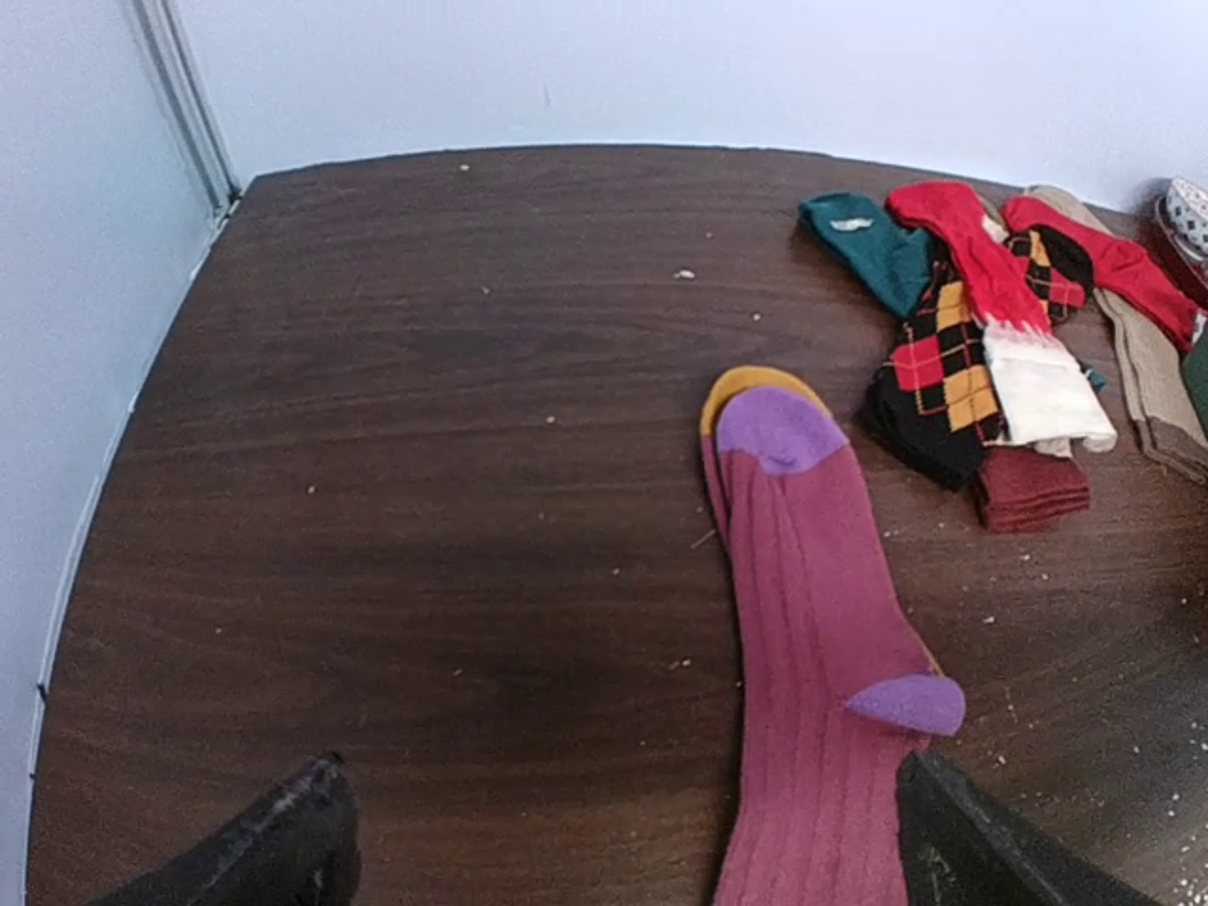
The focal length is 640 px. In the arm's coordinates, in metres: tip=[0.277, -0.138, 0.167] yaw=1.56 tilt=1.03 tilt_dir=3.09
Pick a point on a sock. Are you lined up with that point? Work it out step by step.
Sock: at (888, 255)
Where the gripper would land if lowered straight down: (604, 827)
Offset right in the picture ≈ 0.188 m
Offset up in the picture ≈ 0.337 m
Picture right, in the arm's axes = (cos(yaw), sin(yaw)) = (cos(1.56), sin(1.56)) = (0.011, 1.000)
Picture up, in the arm's axes = (-sin(yaw), cos(yaw)) = (-1.000, 0.011)
Move = offset right * picture right + offset up * picture up = 0.188 * (0.011, 1.000) + 0.337 * (-1.000, 0.011) = (-0.335, 0.192) m
Target = tip + move = (0.277, -0.138) + (-0.335, 0.192) = (-0.058, 0.054) m
Distance to move = sqrt((-0.335)^2 + 0.192^2) = 0.386 m
Lined up (within 0.02 m)? 0.386 >= 0.02, so no
